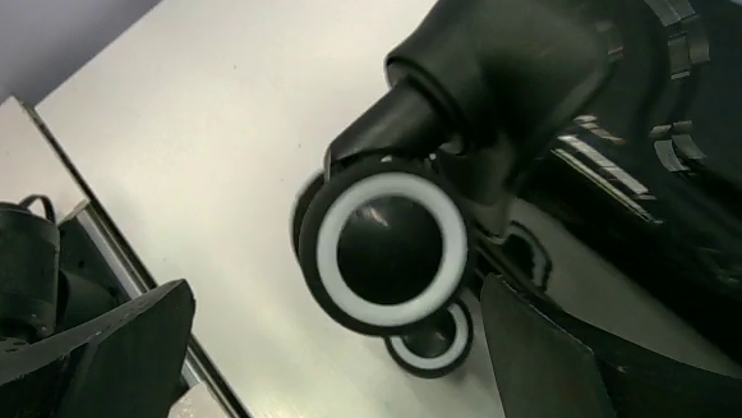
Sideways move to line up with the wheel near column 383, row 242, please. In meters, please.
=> Right by 0.014 meters
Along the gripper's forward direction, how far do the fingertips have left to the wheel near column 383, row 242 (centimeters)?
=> 1.2 centimeters
